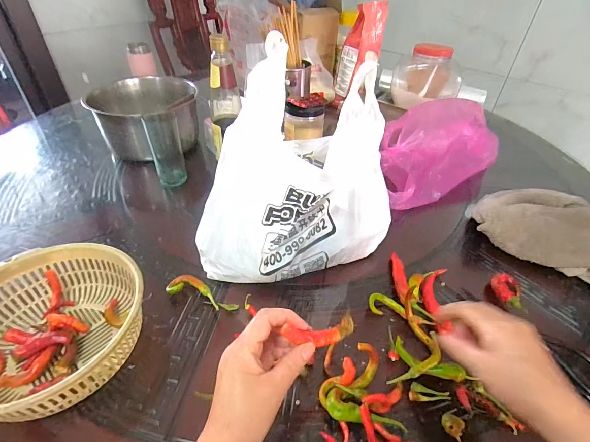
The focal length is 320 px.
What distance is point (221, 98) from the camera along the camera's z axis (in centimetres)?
59.4

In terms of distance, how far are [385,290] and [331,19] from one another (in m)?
0.803

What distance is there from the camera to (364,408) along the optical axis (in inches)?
12.40

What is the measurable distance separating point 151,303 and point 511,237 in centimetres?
53.7

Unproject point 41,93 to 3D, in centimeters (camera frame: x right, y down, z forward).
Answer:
(-121.1, -61.0, 154.9)

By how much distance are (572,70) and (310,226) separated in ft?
3.882

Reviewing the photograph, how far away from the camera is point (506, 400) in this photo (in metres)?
0.267

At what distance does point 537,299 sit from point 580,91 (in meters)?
0.996

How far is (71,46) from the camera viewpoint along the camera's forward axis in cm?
155.1

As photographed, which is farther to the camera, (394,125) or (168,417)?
(394,125)

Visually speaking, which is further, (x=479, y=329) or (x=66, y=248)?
(x=66, y=248)

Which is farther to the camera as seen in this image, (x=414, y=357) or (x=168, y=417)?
(x=414, y=357)

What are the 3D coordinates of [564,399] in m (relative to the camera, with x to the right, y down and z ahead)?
(0.205, 0.136, 0.247)

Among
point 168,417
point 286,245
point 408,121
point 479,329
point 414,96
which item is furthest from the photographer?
point 414,96

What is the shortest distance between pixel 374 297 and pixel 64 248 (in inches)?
15.98

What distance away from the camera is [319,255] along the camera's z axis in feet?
1.491

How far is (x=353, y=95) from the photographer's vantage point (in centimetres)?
38.5

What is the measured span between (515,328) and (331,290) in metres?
0.238

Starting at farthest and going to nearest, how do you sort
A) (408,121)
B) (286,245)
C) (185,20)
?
(185,20), (408,121), (286,245)

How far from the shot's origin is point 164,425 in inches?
13.12

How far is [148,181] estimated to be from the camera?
0.745 m

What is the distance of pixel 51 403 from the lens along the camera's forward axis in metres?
0.300

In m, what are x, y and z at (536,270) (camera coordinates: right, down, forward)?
(0.386, 0.079, 0.518)
